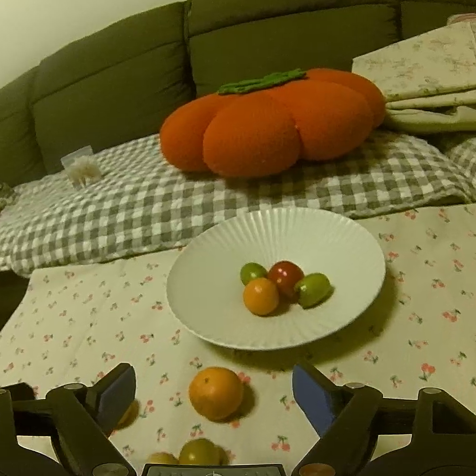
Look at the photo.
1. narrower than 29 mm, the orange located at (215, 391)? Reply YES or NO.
NO
